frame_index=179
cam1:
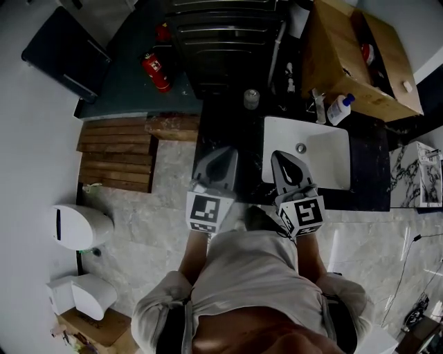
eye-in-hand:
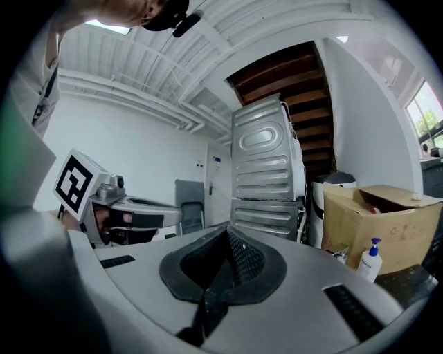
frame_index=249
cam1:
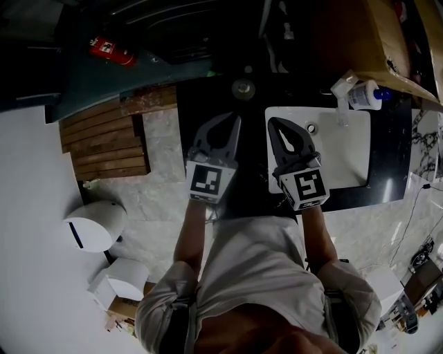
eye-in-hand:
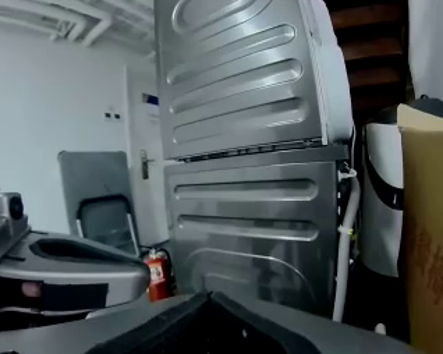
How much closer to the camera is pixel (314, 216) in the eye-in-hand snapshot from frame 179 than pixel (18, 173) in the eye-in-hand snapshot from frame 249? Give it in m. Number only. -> 0.28
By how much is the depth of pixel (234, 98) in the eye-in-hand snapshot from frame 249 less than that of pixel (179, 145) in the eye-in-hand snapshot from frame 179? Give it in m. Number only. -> 1.51
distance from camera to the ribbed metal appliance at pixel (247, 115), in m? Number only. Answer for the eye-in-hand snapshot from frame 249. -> 0.50
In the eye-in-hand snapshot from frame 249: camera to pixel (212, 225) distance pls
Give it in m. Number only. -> 0.57
